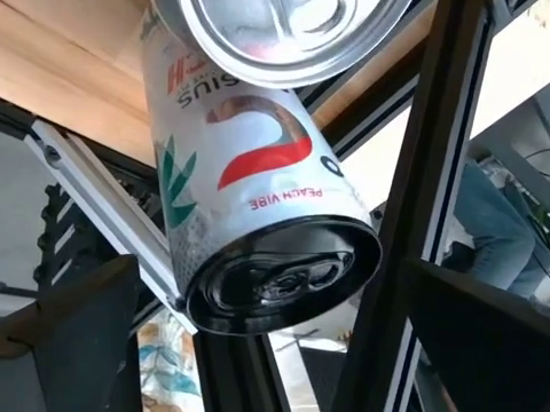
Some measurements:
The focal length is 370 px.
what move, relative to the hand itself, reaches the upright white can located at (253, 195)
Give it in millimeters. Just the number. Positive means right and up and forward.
(-8, 27, -12)

